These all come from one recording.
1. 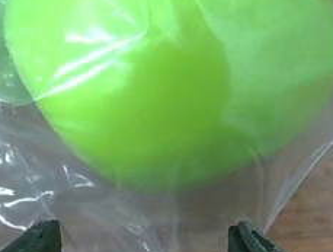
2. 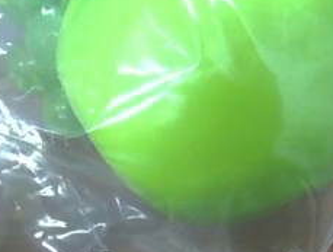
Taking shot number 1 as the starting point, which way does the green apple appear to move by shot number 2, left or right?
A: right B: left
A
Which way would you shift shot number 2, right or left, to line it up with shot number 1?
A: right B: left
B
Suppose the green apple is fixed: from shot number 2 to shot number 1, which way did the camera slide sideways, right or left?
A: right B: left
A
